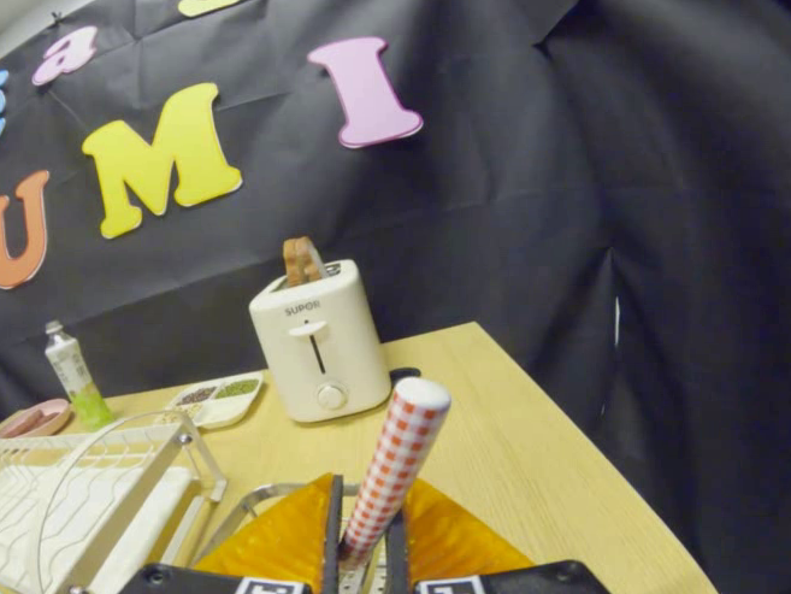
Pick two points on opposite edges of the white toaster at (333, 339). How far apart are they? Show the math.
Real span ≈ 11.8 cm
Opposite edges: (266, 360), (375, 327)
Span in the image = √((375 - 266)² + (360 - 327)²) = 114 px
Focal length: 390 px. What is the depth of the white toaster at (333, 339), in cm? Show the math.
Distance from the camera = focal length · real span / span in the image = 390 · 11.8 / 114 = 40.4 cm
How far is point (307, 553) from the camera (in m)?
0.09
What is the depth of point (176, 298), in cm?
71.1
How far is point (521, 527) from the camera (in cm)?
19.2
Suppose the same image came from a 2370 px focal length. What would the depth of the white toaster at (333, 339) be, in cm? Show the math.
Distance from the camera = focal length · real span / span in the image = 2370 · 11.8 / 114 = 245.3 cm
